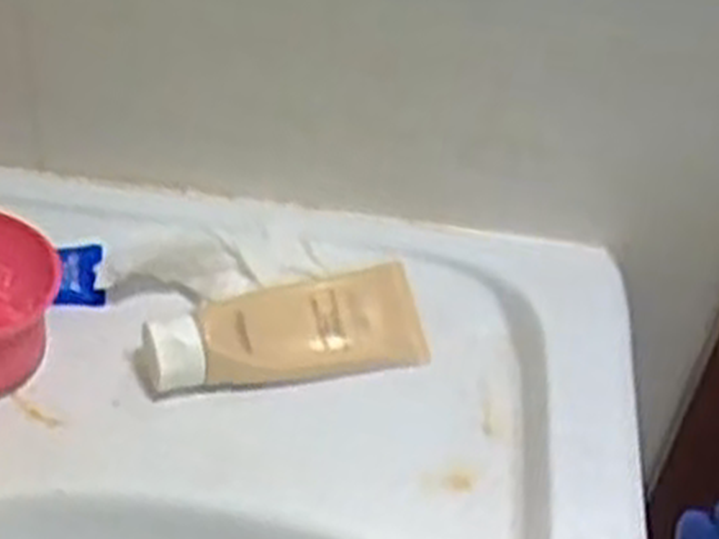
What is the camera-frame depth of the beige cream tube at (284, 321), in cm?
67.3
